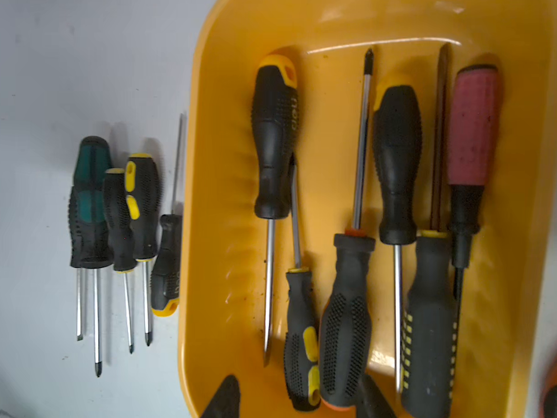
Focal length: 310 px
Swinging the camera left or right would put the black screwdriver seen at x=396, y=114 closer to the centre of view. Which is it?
right
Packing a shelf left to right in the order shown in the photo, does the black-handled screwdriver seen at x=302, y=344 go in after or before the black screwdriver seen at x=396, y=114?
before
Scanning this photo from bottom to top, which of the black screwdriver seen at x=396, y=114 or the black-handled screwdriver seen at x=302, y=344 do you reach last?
the black screwdriver
